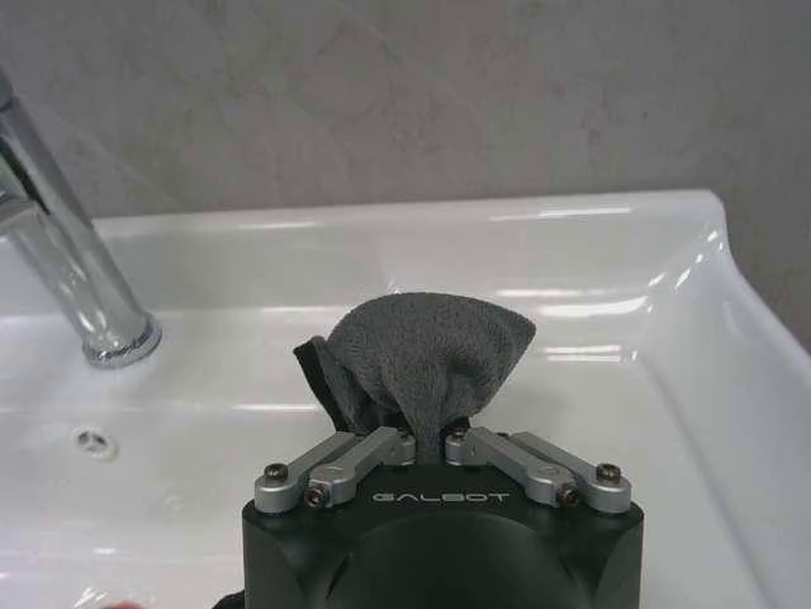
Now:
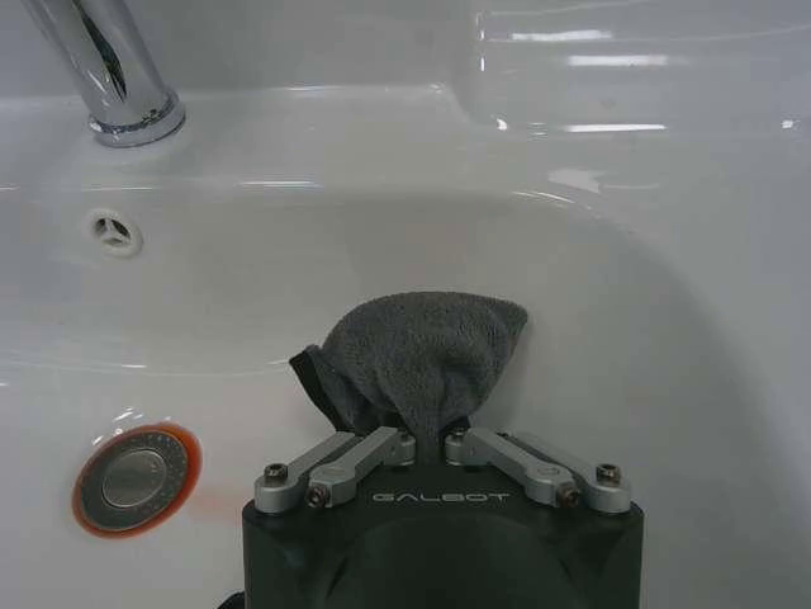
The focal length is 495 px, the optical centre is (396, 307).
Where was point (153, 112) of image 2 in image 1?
[134, 341]
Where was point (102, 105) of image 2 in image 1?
[92, 338]
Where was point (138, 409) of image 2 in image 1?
[106, 590]
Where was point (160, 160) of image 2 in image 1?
[136, 381]
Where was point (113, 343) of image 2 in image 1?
[88, 528]
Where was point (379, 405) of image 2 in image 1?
moved
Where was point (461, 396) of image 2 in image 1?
moved
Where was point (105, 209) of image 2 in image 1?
[87, 426]
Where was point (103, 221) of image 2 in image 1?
[85, 435]
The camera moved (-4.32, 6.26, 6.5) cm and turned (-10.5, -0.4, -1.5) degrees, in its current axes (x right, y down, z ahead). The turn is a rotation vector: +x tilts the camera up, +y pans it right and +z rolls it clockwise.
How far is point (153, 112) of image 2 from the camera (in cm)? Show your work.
In image 1: (134, 341)
Lens distortion: small
With the camera's turn undone = (134, 341) rotated by (10.5, 0.4, 1.5) degrees = (137, 243)
Shift in y = 243 - 112 = 131 px
Pixels from centre = 243 - 307 = -64 px
Depth = (focal length · move down - pixels from centre · move ahead) / shift = (495 · 6.26 - (-64) · 6.5) / 131 = (3098.7 - (-416)) / 131 = 3514.7 / 131 = 26.8 cm
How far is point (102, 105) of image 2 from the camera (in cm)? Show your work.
In image 1: (92, 338)
Lens distortion: small
With the camera's turn undone = (92, 338) rotated by (10.5, 0.4, 1.5) degrees = (95, 239)
Shift in y = 239 - 105 = 134 px
Pixels from centre = 239 - 307 = -68 px
Depth = (focal length · move down - pixels from centre · move ahead) / shift = (495 · 6.26 - (-68) · 6.5) / 134 = (3098.7 - (-442)) / 134 = 3540.7 / 134 = 26.4 cm
